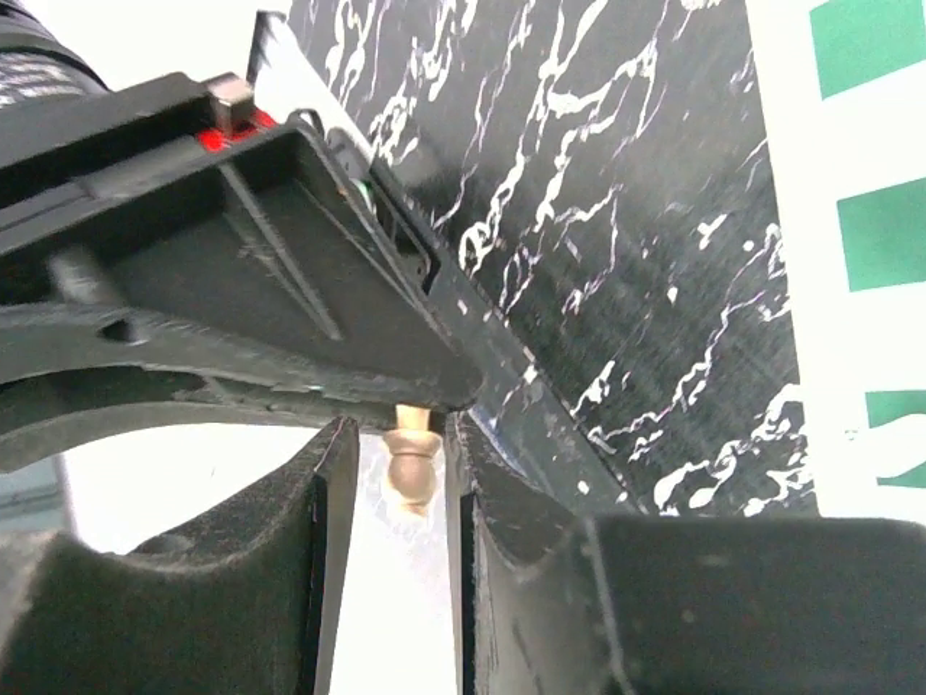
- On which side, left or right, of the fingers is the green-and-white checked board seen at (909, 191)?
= right
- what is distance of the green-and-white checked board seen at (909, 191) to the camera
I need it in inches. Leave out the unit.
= 8.6
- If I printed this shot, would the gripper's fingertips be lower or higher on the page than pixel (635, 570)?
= higher
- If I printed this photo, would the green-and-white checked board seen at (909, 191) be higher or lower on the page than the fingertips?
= higher
